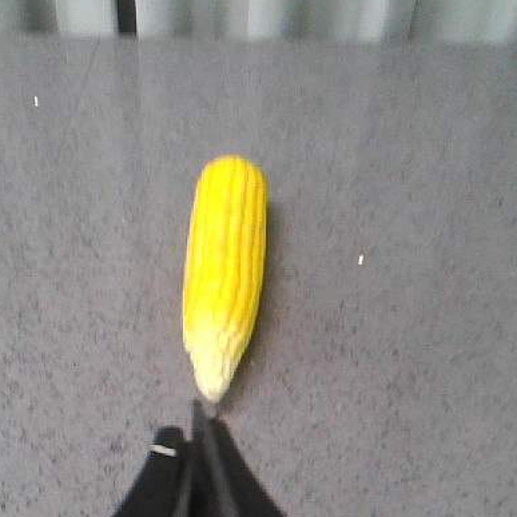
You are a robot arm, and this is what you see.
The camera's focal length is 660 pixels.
Is the corn at (x=223, y=263) at a distance of less than 160 mm from the tips of the gripper fingers? Return JSON. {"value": false}
